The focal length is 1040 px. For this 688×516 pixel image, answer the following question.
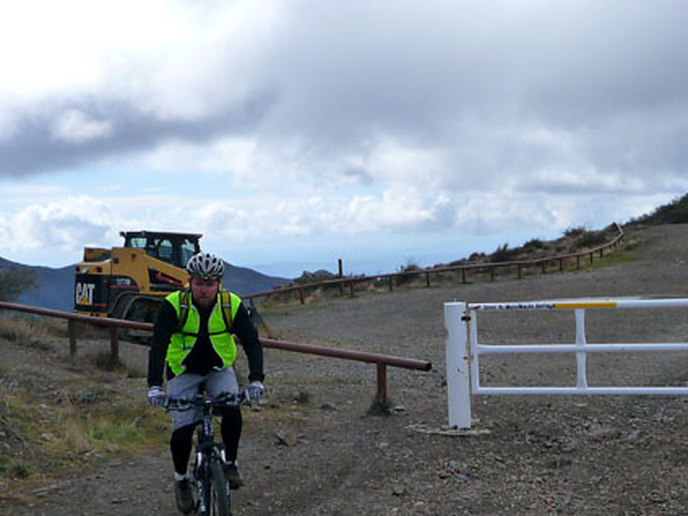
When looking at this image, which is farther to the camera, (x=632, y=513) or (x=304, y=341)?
(x=304, y=341)

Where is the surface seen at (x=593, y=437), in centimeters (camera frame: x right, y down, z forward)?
(230, 166, 950)

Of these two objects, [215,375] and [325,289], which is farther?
[325,289]

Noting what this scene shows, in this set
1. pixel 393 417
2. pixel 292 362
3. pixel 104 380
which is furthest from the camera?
pixel 292 362

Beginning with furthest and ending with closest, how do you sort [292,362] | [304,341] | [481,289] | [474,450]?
[481,289] → [304,341] → [292,362] → [474,450]

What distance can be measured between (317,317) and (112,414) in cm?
1675

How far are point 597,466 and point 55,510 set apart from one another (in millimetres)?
4262

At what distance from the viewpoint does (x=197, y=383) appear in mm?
6700

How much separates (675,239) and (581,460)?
34.2m

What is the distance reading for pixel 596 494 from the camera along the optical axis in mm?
7625

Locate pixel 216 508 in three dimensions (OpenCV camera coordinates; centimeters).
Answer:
(-73, 143, 592)

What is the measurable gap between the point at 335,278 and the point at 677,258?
12.0 meters

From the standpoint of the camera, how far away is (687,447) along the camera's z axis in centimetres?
889

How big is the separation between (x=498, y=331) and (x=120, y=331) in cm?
773

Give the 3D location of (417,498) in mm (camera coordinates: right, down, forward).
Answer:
(543, 1772, 7580)

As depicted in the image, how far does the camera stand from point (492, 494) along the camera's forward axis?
303 inches

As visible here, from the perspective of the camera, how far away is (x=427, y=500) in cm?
753

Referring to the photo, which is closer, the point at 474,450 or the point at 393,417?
the point at 474,450

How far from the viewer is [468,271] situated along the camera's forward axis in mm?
36779

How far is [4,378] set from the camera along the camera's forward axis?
13.5 metres

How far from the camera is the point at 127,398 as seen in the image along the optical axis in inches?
470

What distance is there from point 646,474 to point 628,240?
35584 mm

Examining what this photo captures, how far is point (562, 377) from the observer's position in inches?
567
